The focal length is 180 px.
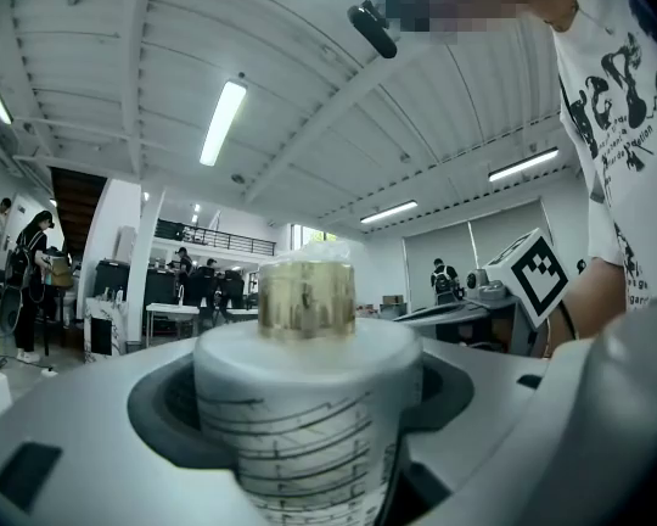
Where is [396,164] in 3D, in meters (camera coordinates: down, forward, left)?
(-1.556, 2.678, -1.126)

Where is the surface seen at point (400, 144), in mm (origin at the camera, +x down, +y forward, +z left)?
(-1629, 2215, -1056)

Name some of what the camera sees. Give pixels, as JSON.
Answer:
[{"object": "bottle", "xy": [304, 421]}, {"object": "gold cap", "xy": [307, 296]}]

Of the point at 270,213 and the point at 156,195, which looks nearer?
the point at 156,195

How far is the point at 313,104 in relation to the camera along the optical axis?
1.564 meters

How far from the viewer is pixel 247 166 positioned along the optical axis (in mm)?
2490

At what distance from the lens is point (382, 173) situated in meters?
2.914

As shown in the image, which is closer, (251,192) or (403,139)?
(403,139)

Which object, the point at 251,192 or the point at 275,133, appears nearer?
the point at 275,133

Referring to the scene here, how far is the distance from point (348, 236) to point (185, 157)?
4456mm

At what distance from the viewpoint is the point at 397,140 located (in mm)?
2153

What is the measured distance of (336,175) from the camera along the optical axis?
293.8 cm

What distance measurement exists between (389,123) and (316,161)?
3.874 feet

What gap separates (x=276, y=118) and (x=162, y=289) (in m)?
3.162

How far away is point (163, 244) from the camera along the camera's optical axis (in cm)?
622.0

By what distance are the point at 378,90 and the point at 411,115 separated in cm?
55.9

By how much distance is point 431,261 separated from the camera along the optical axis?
15.937ft

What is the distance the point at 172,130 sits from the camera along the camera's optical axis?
1.512 meters
